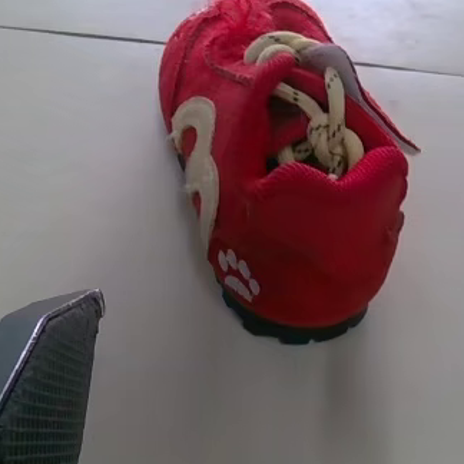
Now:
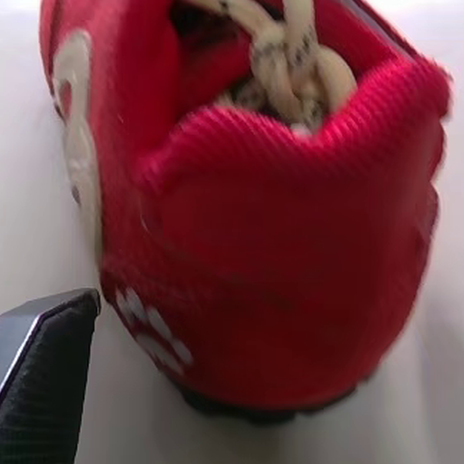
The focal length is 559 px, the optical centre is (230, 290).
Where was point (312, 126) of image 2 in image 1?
[338, 171]
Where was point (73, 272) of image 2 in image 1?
[175, 242]
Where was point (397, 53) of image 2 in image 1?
[387, 136]
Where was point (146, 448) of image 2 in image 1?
[221, 346]
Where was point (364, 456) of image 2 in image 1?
[348, 364]
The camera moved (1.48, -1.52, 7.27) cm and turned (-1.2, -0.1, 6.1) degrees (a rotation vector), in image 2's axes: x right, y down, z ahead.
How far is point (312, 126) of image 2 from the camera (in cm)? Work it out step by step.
Match in image 1: (338, 171)
Lens distortion: small
Without the rotation = (338, 171) rotated by (1.2, 0.1, -6.1) degrees = (326, 148)
Parallax in y = 148 - 126 = 22 px
Pixels from centre = 148 - 290 = -142 px
Depth = (focal length · move down - pixels from centre · move ahead) / parallax = (559 · (-1.52) - (-142) · 7.27) / 22 = (-849.68 - (-1032.34)) / 22 = 182.66 / 22 = 8.3 cm
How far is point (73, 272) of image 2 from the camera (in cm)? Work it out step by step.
Match in image 1: (175, 242)
Lens distortion: small
Without the rotation = (175, 242) rotated by (1.2, 0.1, -6.1) degrees = (170, 236)
Parallax in x = 170 - 73 = 97 px
Pixels from centre = 170 - 230 = -60 px
Depth = (focal length · move right - pixels from centre · move ahead) / parallax = (559 · 1.48 - (-60) · 7.27) / 97 = (827.32 - (-436.2)) / 97 = 1263.52 / 97 = 13.0 cm
